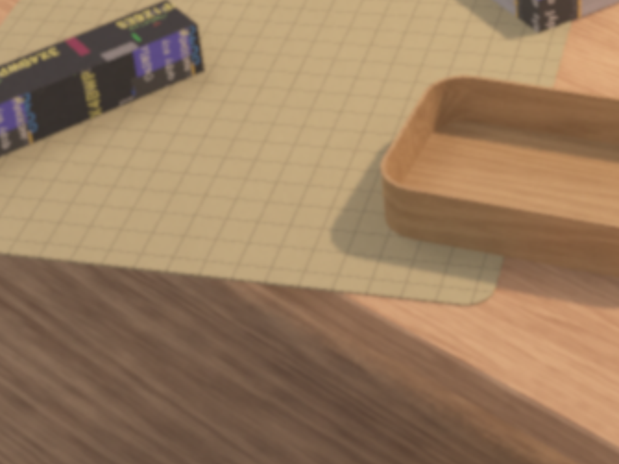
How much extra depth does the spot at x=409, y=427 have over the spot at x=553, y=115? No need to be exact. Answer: ~676 millimetres.
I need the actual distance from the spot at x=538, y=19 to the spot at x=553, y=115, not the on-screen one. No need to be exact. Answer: ~122 millimetres.
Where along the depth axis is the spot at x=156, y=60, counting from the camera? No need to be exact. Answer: ~1154 millimetres.
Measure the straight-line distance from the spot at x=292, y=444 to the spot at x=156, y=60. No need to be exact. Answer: ~684 millimetres.
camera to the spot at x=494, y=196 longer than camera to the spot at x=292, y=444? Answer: Nope.
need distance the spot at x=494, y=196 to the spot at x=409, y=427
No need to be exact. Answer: ~744 millimetres.
